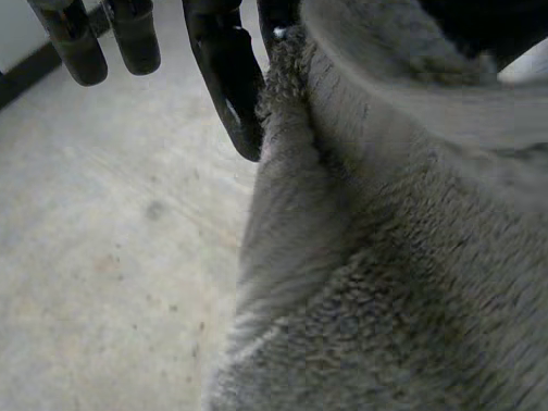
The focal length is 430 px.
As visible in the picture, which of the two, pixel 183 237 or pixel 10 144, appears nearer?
pixel 183 237

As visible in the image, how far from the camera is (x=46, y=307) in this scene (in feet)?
2.481

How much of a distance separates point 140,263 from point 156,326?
13.0 centimetres

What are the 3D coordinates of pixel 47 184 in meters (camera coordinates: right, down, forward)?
(-0.513, -0.048, 0.958)

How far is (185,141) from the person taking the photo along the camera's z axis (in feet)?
3.037

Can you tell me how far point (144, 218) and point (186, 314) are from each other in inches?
9.33

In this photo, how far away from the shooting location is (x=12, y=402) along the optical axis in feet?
2.181

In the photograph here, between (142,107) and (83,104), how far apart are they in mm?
197

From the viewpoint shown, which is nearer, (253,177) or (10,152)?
(253,177)

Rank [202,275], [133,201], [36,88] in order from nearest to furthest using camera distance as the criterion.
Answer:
[202,275]
[133,201]
[36,88]

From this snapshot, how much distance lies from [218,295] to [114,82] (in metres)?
0.741

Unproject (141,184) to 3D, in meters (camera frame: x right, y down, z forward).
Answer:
(-0.274, -0.044, 0.883)

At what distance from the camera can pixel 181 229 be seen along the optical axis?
785 millimetres

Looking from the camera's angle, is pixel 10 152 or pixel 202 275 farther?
pixel 10 152

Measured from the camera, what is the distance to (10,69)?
46.81 inches

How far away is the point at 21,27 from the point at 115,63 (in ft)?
0.886

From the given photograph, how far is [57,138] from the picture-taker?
1051mm

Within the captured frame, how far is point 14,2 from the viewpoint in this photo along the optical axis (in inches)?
44.24

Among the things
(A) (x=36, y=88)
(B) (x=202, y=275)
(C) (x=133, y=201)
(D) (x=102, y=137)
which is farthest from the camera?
(A) (x=36, y=88)

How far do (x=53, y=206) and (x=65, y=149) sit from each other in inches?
7.00

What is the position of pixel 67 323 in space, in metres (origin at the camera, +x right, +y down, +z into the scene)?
(-0.352, 0.201, 0.725)

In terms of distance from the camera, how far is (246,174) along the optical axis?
2.714ft

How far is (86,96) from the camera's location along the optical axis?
3.725ft
